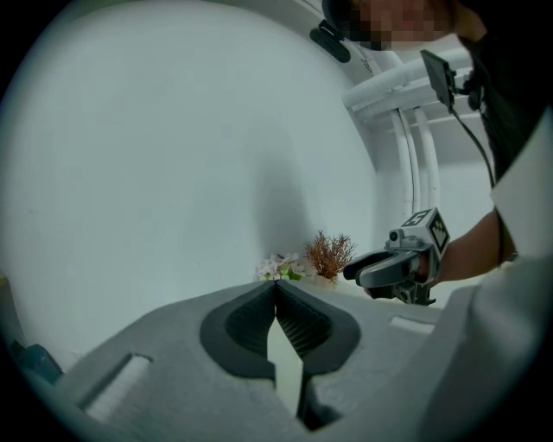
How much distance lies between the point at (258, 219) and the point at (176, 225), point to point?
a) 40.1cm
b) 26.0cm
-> b)
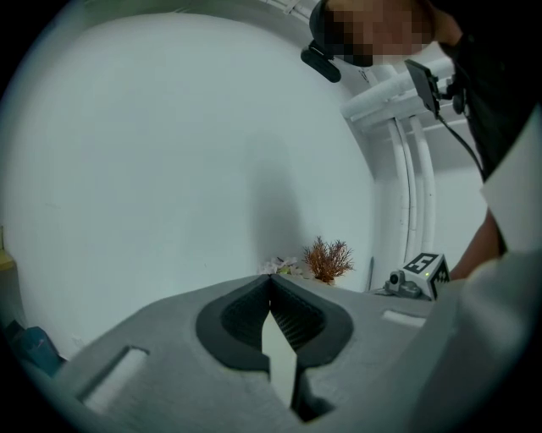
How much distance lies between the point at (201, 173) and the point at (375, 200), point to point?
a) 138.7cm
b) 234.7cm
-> a)
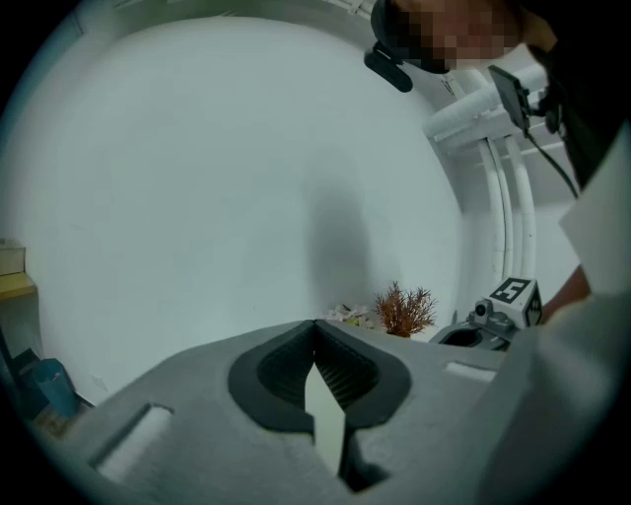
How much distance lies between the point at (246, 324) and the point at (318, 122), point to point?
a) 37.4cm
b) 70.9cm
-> b)
